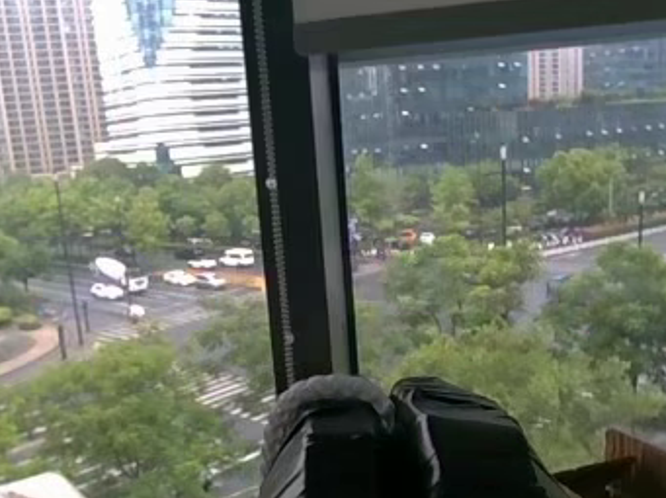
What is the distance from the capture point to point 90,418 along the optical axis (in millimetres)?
873

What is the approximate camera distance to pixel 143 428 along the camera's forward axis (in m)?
0.867

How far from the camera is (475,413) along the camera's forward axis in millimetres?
81

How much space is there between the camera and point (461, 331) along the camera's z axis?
81.4 cm

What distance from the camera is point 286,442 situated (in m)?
0.080

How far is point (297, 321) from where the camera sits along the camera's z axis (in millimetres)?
618

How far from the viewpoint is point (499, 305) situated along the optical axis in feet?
2.632

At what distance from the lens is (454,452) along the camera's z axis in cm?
7.1

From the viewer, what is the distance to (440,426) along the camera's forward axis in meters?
0.076
